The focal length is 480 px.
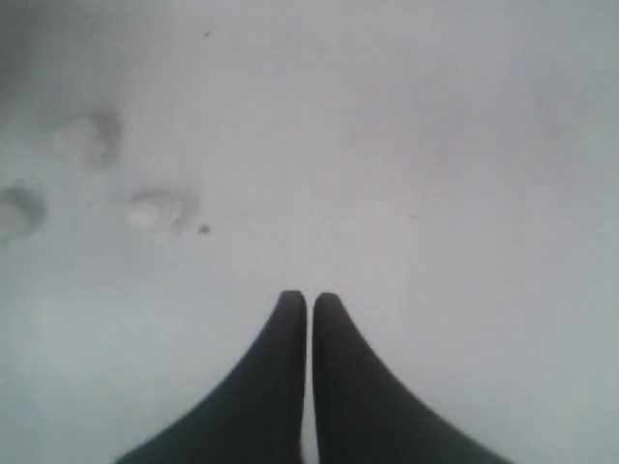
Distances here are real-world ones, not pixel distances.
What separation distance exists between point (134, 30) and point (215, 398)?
0.583 ft

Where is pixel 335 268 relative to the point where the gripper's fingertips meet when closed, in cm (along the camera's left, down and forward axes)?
(-1.3, -0.6, 9.5)

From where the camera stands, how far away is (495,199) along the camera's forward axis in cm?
21.8

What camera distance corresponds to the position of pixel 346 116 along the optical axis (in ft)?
0.695

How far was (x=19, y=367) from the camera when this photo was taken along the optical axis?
0.688 feet

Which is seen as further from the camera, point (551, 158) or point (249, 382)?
point (551, 158)

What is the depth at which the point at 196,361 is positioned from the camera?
21.4 centimetres

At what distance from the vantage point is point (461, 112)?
0.706ft

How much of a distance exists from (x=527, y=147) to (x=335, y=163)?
0.289ft

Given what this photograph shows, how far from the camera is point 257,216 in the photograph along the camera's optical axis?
0.693ft

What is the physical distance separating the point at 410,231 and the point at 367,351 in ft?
0.425

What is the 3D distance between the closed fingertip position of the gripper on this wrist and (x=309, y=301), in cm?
9.6

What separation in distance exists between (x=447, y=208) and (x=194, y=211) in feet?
0.371

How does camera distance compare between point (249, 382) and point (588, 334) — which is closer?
point (249, 382)

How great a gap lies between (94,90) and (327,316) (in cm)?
15.5

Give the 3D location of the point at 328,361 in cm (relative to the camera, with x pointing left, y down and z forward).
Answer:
(-0.4, 2.8, 8.9)

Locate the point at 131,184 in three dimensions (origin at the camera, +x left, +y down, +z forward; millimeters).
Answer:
(76, -12, 206)

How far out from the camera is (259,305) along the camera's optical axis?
0.214m

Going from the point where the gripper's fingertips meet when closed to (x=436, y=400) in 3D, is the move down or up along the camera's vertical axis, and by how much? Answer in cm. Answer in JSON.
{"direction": "down", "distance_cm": 5.5}

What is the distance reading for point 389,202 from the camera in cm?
21.5

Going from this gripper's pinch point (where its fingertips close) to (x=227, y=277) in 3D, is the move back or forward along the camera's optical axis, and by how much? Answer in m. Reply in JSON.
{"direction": "forward", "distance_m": 0.092}

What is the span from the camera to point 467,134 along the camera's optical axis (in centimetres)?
21.6

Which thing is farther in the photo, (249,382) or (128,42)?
(128,42)

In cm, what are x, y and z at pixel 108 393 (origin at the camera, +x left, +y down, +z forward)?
(8.8, 8.1, 21.3)

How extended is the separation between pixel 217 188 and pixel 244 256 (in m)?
0.033
